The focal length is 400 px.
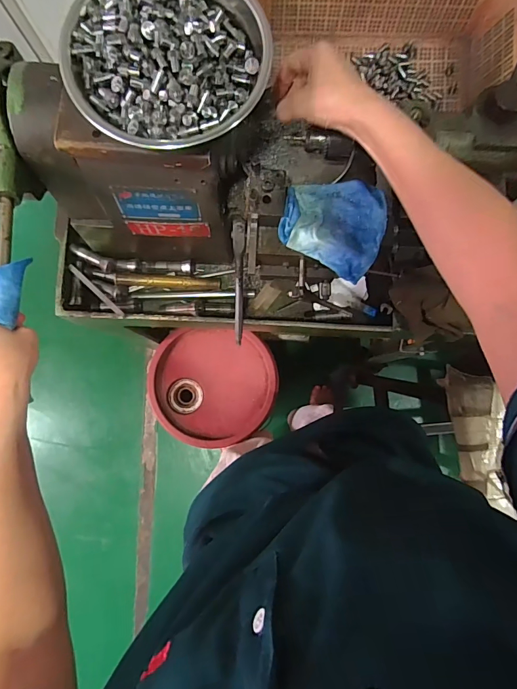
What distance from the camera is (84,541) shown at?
1224 mm

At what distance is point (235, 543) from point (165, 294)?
1.464ft

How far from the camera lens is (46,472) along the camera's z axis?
1.280 metres

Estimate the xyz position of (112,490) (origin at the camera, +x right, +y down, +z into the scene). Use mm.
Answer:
(-469, 469, 1300)

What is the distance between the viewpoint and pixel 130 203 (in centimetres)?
49.0

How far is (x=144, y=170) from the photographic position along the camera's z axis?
43.8 centimetres

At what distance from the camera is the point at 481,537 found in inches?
7.91

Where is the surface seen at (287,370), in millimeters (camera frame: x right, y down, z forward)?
(98, 87, 1362)

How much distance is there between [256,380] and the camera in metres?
0.952

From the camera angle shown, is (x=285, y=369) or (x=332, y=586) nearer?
(x=332, y=586)

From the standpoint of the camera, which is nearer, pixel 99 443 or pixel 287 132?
pixel 287 132

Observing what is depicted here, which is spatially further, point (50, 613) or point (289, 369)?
point (289, 369)

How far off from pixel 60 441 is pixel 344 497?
1.229 m

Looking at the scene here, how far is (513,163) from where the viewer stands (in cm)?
43.9

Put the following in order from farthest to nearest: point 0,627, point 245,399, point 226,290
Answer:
point 245,399, point 226,290, point 0,627

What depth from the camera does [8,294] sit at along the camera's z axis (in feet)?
1.325

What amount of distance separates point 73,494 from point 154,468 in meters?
0.271

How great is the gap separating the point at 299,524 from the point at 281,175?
0.338 metres

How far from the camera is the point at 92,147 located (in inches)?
15.20

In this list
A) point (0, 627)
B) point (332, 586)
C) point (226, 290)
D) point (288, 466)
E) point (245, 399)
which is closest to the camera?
point (332, 586)

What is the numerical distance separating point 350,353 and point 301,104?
99.9 centimetres

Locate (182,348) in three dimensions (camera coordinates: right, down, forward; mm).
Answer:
(-178, 8, 951)

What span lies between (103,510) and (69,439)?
0.819ft
